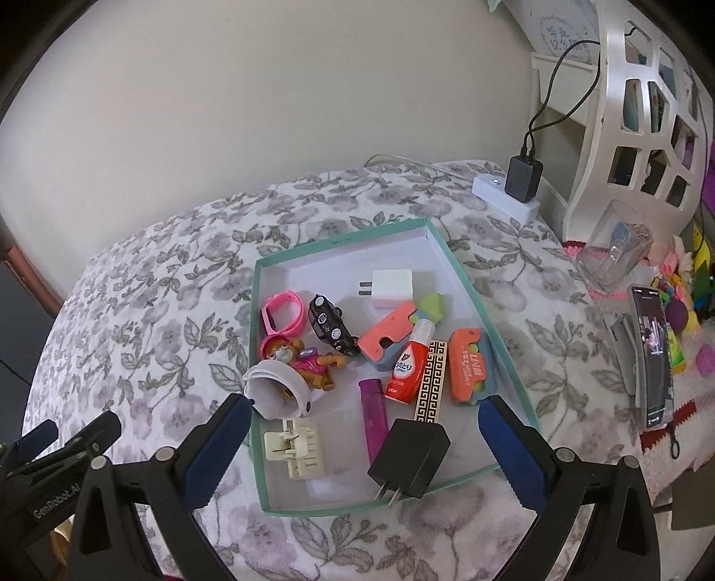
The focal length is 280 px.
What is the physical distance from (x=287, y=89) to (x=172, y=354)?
0.531 m

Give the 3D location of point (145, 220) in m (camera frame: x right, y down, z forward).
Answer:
(-0.650, -0.283, 0.599)

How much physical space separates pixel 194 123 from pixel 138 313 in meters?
0.436

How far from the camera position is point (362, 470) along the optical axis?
0.209 meters

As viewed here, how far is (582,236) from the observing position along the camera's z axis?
329 mm

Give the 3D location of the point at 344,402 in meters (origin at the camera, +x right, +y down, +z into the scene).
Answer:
(-0.017, 0.083, 0.249)

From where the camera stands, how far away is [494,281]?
1.017 ft

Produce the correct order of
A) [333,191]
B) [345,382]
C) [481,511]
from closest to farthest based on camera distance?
[481,511] → [345,382] → [333,191]

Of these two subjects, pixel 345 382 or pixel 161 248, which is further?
pixel 161 248

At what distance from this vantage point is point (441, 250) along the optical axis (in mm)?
324

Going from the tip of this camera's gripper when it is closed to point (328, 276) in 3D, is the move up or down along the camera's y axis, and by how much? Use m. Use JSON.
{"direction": "up", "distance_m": 0.085}

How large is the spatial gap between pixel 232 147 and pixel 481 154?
0.571 metres

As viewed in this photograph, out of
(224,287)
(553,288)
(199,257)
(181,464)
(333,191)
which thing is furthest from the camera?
(333,191)

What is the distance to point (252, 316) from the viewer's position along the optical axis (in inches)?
11.52

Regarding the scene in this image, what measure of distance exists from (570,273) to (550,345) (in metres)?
0.134

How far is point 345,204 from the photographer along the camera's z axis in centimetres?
44.4

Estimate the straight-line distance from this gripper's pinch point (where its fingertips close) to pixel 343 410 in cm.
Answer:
12.8

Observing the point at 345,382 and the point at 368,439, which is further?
the point at 345,382

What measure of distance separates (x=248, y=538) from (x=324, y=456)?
0.388 ft

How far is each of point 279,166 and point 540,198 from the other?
1.889 ft

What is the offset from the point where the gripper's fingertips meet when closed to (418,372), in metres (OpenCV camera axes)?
(0.046, 0.013, 0.098)

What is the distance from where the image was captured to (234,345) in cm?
30.8

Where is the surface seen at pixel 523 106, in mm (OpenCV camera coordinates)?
(361, -467, 401)

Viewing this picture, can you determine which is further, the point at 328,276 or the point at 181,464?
the point at 328,276

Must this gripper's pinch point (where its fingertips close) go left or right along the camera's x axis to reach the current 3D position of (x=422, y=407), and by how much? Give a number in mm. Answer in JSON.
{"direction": "right", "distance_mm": 49}

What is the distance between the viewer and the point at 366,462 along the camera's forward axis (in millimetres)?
213

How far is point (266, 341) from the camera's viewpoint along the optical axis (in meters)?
0.254
